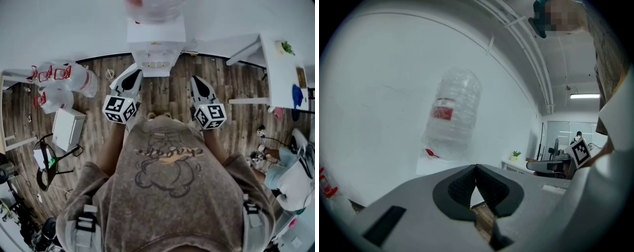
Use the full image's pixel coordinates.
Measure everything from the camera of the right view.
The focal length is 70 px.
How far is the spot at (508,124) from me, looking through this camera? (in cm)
105.3cm

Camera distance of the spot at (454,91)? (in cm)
32.3cm

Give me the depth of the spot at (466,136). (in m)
0.387m

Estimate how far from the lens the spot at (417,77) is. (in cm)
39.8cm

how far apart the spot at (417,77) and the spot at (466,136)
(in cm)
54.8cm

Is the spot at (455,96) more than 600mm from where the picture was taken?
No

